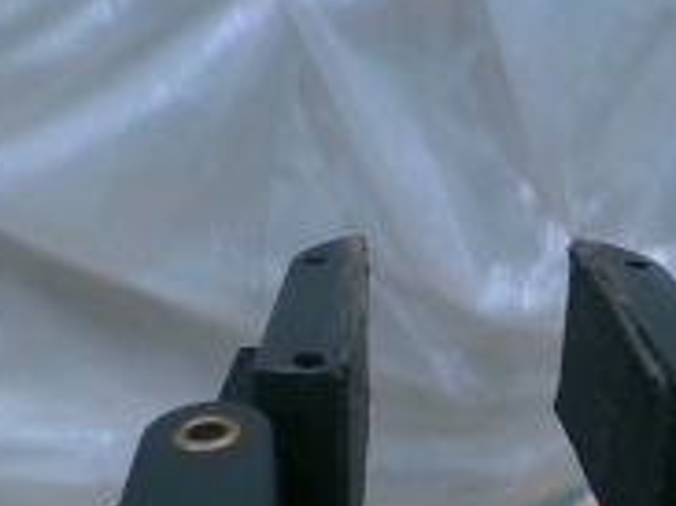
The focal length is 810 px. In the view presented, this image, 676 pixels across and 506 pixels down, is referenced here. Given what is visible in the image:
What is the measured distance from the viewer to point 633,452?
0.255 ft

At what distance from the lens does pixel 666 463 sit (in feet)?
0.235

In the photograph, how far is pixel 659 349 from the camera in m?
0.074

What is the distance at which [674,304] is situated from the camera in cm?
8.3

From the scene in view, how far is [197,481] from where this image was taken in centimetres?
6.3
